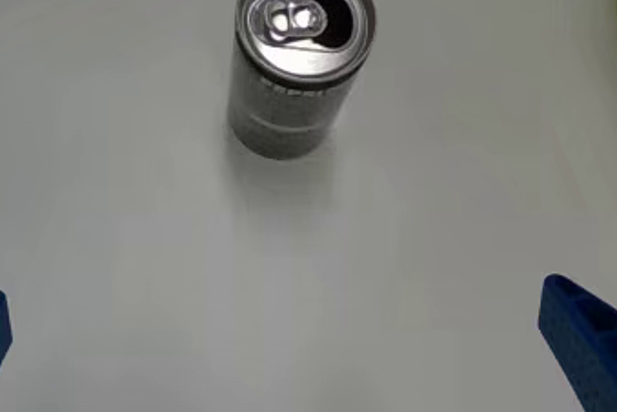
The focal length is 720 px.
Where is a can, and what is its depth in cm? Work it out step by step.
Location: (299, 62)
Edge pixels: (233, 52), (362, 63)
Size in pixels = sqrt((362 - 233)^2 + (63 - 52)^2) = 129 px
Actual size: about 4.7 cm
Depth = focal length * actual size / size in pixels = 720 * 4.7 / 129 = 26.2 cm
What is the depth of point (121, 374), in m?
0.297
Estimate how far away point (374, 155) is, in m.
0.349
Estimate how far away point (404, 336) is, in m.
0.320
